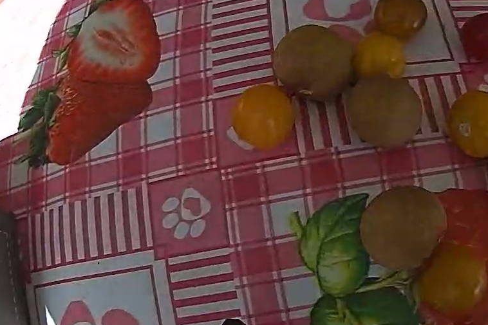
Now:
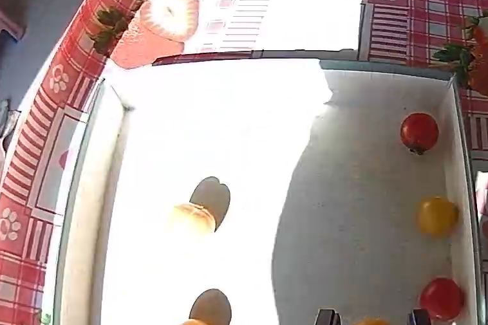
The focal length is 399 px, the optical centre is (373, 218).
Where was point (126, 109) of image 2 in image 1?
out of view
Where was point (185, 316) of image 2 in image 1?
out of view
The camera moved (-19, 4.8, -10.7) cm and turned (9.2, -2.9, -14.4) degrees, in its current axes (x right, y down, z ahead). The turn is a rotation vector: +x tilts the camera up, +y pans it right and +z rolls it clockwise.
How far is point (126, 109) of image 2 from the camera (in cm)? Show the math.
Same point in image 1: out of view, so can't triangulate
Estimated depth ≈ 21.5 cm
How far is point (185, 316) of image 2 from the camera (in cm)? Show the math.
Same point in image 1: out of view, so can't triangulate
Estimated depth ≈ 18.3 cm
